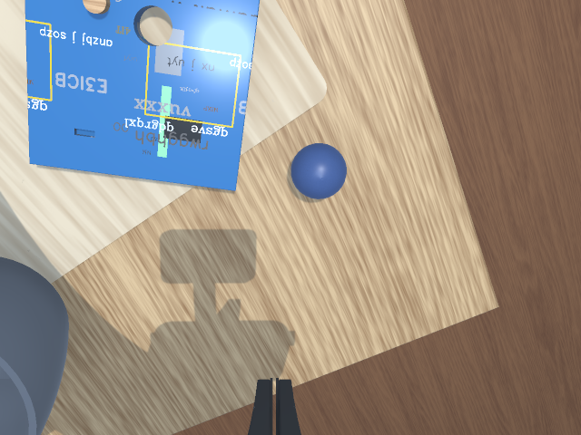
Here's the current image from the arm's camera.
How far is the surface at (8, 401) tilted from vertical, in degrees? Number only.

14

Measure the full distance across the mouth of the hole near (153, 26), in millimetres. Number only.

24

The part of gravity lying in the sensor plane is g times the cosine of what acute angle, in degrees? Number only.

69

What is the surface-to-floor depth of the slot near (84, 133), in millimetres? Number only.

4

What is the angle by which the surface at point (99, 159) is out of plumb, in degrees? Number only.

90

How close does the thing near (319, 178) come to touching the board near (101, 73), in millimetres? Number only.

37

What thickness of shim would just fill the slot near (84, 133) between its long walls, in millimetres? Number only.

4

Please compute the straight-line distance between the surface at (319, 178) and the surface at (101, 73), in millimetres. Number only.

157

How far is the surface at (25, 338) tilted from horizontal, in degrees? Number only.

86

